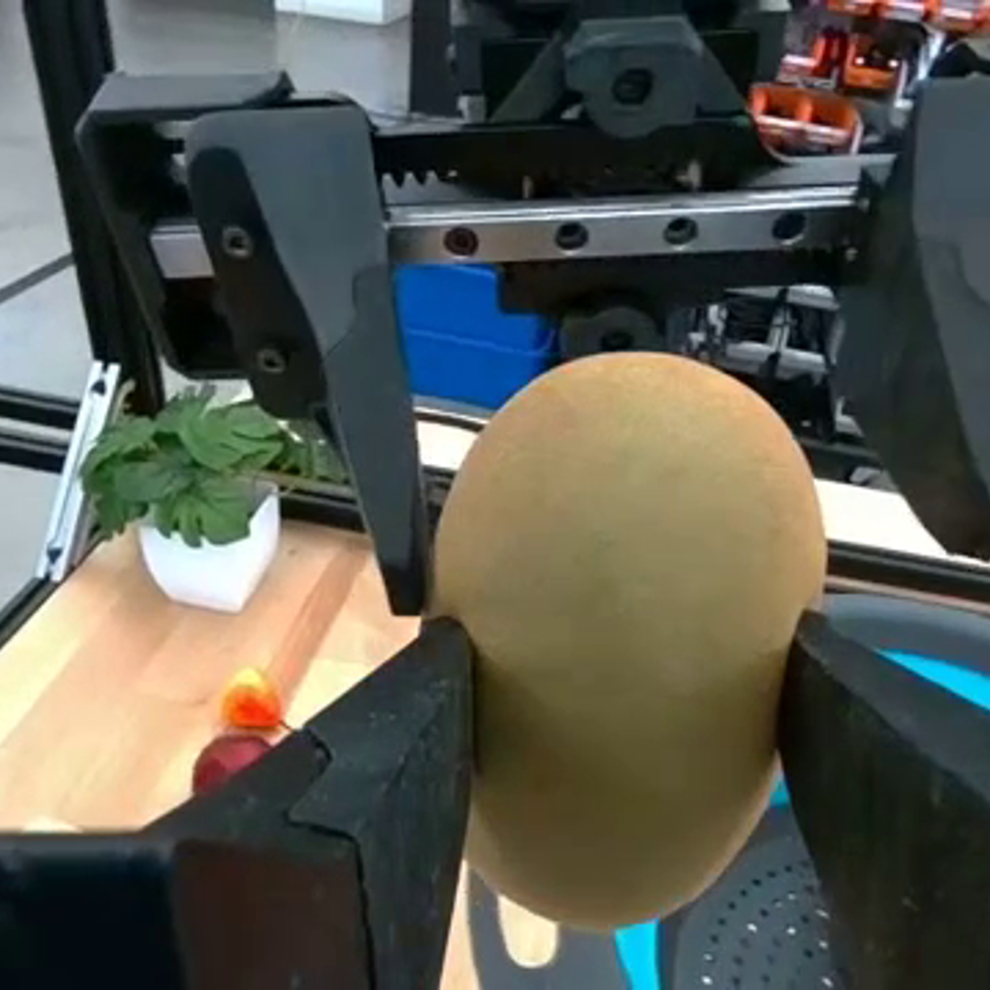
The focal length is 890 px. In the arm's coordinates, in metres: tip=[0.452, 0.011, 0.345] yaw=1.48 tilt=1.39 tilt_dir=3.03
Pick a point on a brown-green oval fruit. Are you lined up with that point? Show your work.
Brown-green oval fruit: pixel (628, 537)
Spot straight below the gripper: (618, 649)
Error right in the image ≈ -0.002 m
Error up in the image ≈ -0.002 m
Image right, in the arm's axes = (cos(yaw), sin(yaw)) = (cos(1.48), sin(1.48)) = (0.091, 0.996)
Image up, in the arm's axes = (-sin(yaw), cos(yaw)) = (-0.996, 0.091)
Move = error right × image right + error up × image up = -0.002 × (0.091, 0.996) + (-0.002) × (-0.996, 0.091) = (0.002, -0.002) m
Goal = tip + move = (0.452, 0.011) + (0.002, -0.002) = (0.454, 0.009) m
Length of the move = √(0.002² + (-0.002)²) = 0.003 m
Lined up (within 0.02 m)? 0.003 < 0.02, so yes
